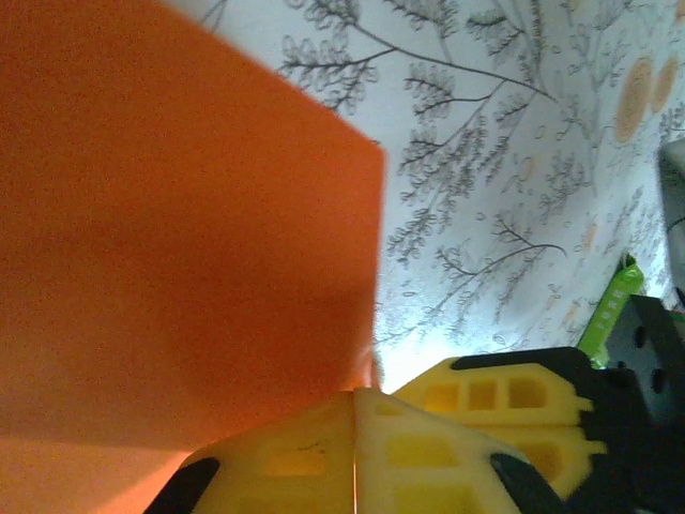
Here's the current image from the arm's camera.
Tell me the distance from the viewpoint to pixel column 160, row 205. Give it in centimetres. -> 6.8 centimetres
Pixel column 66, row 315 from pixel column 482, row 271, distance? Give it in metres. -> 0.127 metres
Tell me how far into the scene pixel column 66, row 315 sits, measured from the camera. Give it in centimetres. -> 6.5 centimetres
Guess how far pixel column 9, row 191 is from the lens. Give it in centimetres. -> 5.6 centimetres
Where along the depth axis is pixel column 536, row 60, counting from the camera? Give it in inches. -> 5.2 inches
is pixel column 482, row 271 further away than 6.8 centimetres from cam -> yes
